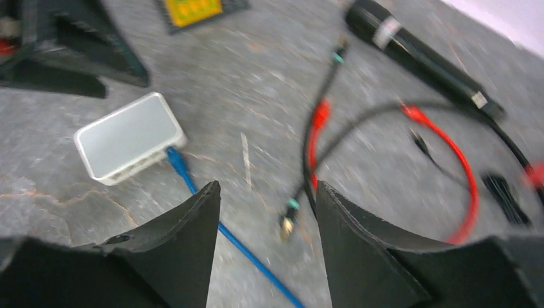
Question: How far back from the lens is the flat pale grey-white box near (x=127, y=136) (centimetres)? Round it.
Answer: That's 30 centimetres.

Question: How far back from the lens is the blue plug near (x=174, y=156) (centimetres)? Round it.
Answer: That's 30 centimetres.

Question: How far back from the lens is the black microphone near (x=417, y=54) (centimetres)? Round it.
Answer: That's 34 centimetres.

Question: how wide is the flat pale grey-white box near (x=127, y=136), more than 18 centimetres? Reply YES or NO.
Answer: NO

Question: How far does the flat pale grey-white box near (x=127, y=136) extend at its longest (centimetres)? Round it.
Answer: About 11 centimetres.

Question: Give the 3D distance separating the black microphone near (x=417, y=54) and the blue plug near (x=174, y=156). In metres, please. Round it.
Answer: Just about 0.32 metres.

